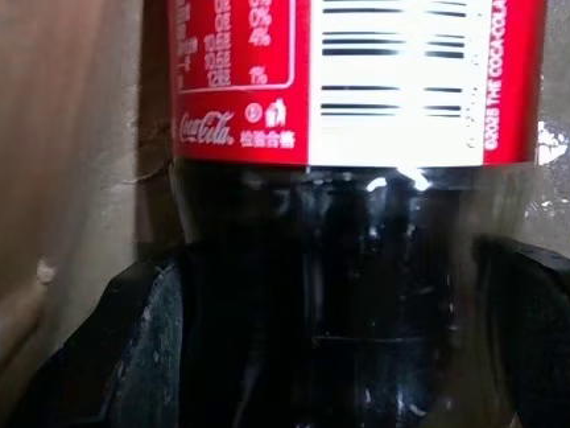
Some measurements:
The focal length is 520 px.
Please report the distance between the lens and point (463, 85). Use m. About 0.071 m.
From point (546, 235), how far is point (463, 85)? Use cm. The distance is about 6.5 cm.
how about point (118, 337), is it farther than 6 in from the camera Nope
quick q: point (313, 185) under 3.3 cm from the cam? Nope
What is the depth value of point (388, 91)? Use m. Close to 0.069 m.
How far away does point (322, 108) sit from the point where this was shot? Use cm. Point (322, 108) sits about 6.9 cm away.
